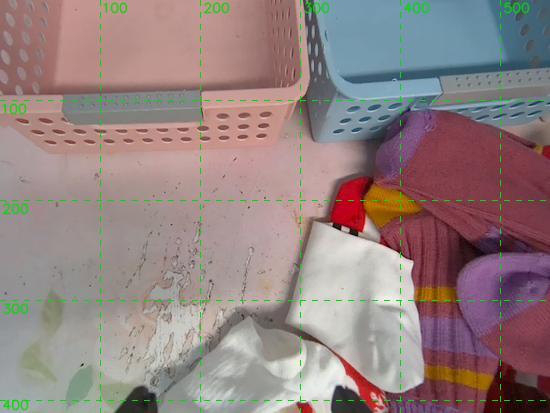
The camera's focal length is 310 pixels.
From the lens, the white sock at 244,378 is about 19.2 cm away.
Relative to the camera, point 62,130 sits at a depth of 21.0 cm.
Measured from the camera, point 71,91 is 25.4 cm away.
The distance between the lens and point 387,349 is 19.6 cm.
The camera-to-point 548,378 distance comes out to 20.7 cm.
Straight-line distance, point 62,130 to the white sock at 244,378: 20.5 cm.
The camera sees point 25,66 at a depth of 22.0 cm.
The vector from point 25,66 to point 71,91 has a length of 3.7 cm.
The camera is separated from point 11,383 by 19.7 cm.
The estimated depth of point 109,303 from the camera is 21.8 cm.
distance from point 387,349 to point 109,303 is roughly 19.5 cm
